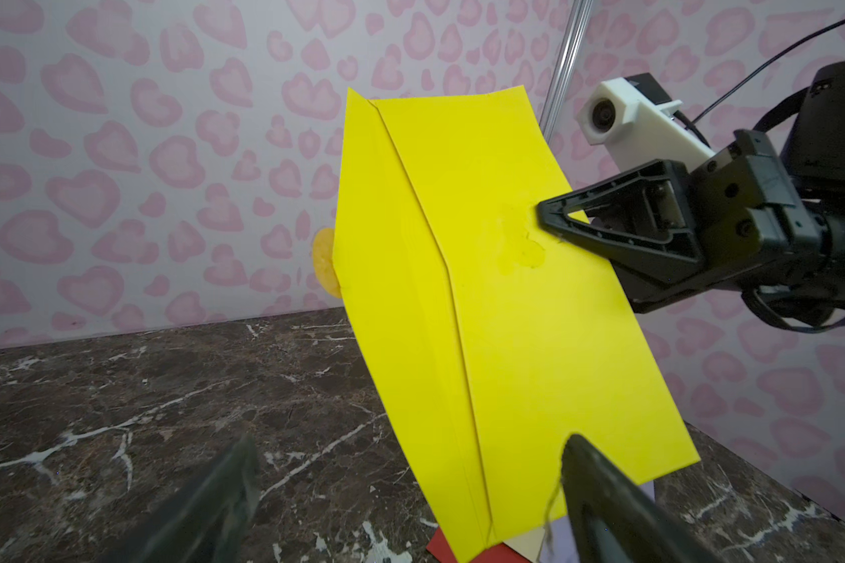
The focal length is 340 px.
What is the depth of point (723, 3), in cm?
58.7
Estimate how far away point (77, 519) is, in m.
0.288
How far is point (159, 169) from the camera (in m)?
0.481
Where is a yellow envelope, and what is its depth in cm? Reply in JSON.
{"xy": [508, 357], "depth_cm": 14.6}
